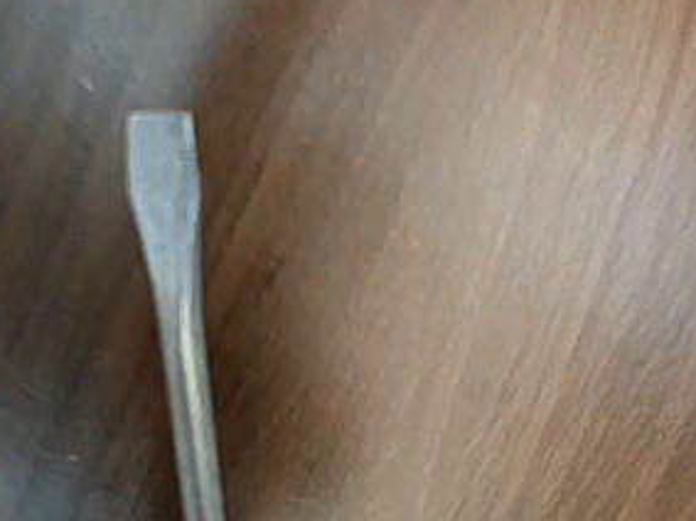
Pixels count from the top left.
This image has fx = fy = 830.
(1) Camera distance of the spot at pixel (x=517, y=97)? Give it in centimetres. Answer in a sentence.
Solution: The estimated depth of the spot at pixel (x=517, y=97) from the camera is 12.5 cm.
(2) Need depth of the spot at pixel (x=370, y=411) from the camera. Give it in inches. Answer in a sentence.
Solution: The spot at pixel (x=370, y=411) has a depth from the camera of 5.1 in.
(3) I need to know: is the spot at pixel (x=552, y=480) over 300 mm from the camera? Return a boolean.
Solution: false
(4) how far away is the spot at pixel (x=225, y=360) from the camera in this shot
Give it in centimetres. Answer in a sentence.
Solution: Seen from the camera, the spot at pixel (x=225, y=360) lies at a depth of 12.3 cm.
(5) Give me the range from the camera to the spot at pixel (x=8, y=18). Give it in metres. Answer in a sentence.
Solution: The camera sees the spot at pixel (x=8, y=18) at a depth of 0.110 m.
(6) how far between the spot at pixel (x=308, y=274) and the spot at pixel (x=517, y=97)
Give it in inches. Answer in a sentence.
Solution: The actual distance between the spot at pixel (x=308, y=274) and the spot at pixel (x=517, y=97) is close to 1.7 in.
